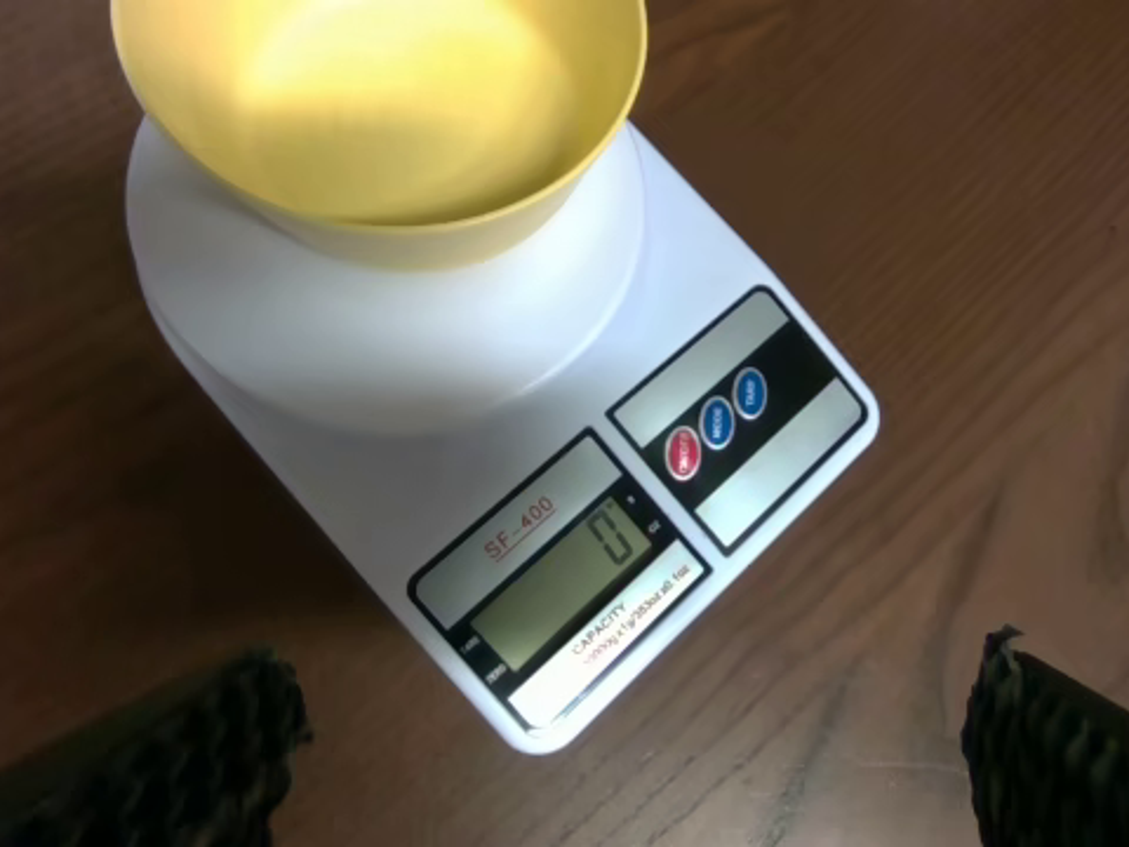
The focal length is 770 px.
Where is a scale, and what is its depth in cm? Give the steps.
Location: (553, 422)
Endpoints: (291, 491), (664, 163)
Size in the image = √((664 − 291)² + (491 − 163)²) = 497 px
Real size ≈ 14.9 cm
Distance from the camera = focal length × real size ÷ size in the image = 770 × 14.9 ÷ 497 = 23.1 cm
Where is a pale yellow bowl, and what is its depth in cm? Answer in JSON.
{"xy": [403, 121], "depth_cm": 21.3}
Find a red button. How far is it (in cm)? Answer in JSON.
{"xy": [685, 448], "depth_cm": 22.6}
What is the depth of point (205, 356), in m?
0.20
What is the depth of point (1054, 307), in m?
0.28
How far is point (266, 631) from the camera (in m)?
0.21
